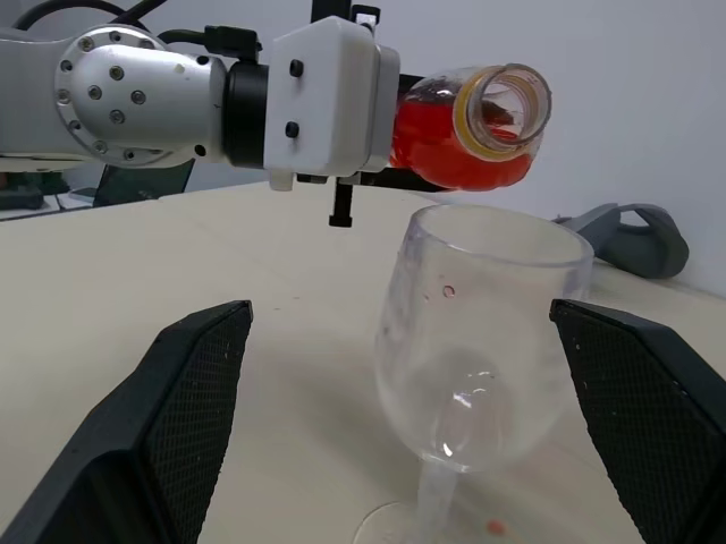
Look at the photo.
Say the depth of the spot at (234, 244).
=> 53.5 centimeters
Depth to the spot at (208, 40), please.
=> 19.5 centimeters
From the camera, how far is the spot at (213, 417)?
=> 7.7 centimeters
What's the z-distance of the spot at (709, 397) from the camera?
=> 6.1 centimeters
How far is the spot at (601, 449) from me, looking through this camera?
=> 8.2 centimeters
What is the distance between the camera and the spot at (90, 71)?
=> 17.5 centimeters
